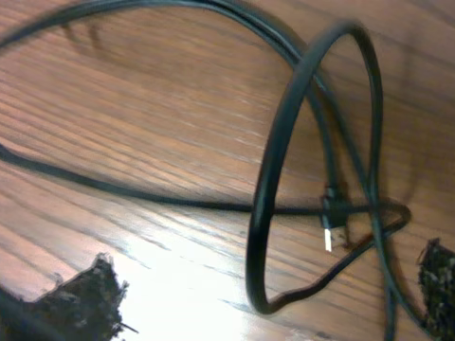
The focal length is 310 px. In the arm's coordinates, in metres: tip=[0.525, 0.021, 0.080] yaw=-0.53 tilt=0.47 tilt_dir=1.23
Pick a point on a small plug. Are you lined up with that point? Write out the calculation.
Small plug: at (335, 216)
Going straight down, the gripper lands at: (274, 234)
Error right in the picture ≈ 0.034 m
Error up in the picture ≈ 0.011 m
Picture right, in the arm's axes = (cos(yaw), sin(yaw)) = (cos(-0.53), sin(-0.53)) = (0.863, -0.506)
Picture up, in the arm's axes = (-sin(yaw), cos(yaw)) = (0.506, 0.863)
Move = error right × picture right + error up × picture up = 0.034 × (0.863, -0.506) + 0.011 × (0.506, 0.863) = (0.035, -0.008) m
New position = tip + move = (0.525, 0.021) + (0.035, -0.008) = (0.560, 0.013) m
Length of the move = √(0.035² + (-0.008)²) = 0.036 m
Lined up (within 0.02 m)? 0.036 ≥ 0.02, so no
